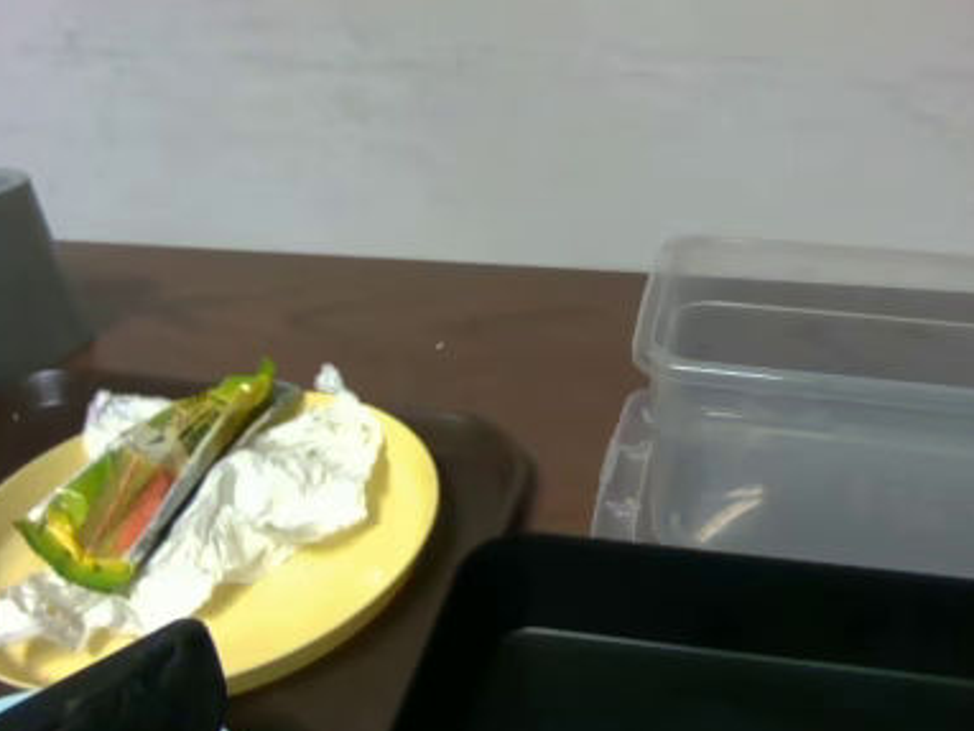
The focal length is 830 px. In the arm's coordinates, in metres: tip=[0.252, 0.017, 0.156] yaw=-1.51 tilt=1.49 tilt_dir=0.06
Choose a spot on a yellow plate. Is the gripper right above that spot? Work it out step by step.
Yellow plate: pixel (276, 620)
Spot straight below the gripper: below the image
Offset right in the image ≈ -0.126 m
Offset up in the image ≈ 0.163 m
Image right, in the arm's axes = (cos(yaw), sin(yaw)) = (cos(-1.51), sin(-1.51)) = (0.061, -0.998)
Image up, in the arm's axes = (-sin(yaw), cos(yaw)) = (0.998, 0.061)
Move = offset right * image right + offset up * image up = -0.126 * (0.061, -0.998) + 0.163 * (0.998, 0.061) = (0.155, 0.136) m
Target = tip + move = (0.252, 0.017) + (0.155, 0.136) = (0.407, 0.153) m
Length of the move = sqrt(0.155^2 + 0.136^2) = 0.206 m
Lined up (within 0.02 m)? 0.206 >= 0.02, so no
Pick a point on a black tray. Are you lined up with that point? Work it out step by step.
Black tray: pixel (674, 696)
Spot straight below the gripper: below the image
Offset right in the image ≈ 0.022 m
Offset up in the image ≈ 0.136 m
Image right, in the arm's axes = (cos(yaw), sin(yaw)) = (cos(-1.51), sin(-1.51)) = (0.061, -0.998)
Image up, in the arm's axes = (-sin(yaw), cos(yaw)) = (0.998, 0.061)
Move = offset right * image right + offset up * image up = 0.022 * (0.061, -0.998) + 0.136 * (0.998, 0.061) = (0.137, -0.014) m
Target = tip + move = (0.252, 0.017) + (0.137, -0.014) = (0.389, 0.003) m
Length of the move = sqrt(0.137^2 + (-0.014)^2) = 0.138 m
Lined up (within 0.02 m)? 0.138 >= 0.02, so no
